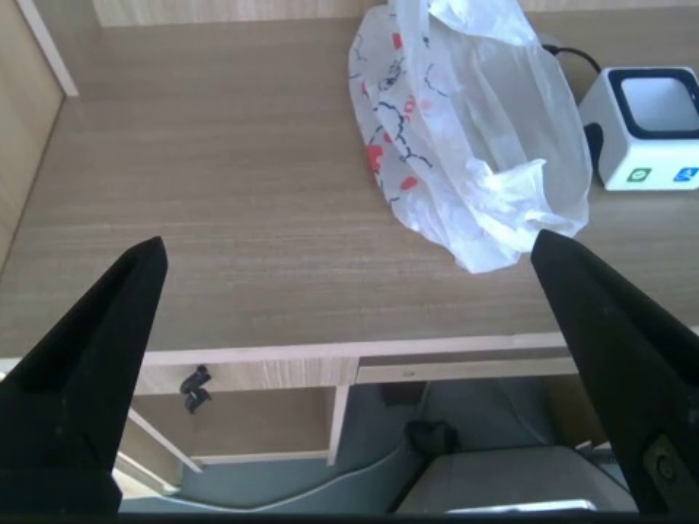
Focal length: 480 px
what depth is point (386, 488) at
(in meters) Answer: Approx. 0.972 meters.
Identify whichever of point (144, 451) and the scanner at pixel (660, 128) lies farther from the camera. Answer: Point (144, 451).
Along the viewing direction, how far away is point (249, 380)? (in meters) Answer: Approx. 0.474 meters.
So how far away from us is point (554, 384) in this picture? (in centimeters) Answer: Approx. 107.6 centimeters.
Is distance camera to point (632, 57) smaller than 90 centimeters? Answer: Yes.
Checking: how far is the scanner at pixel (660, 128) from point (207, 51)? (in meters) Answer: Approx. 0.489 meters.
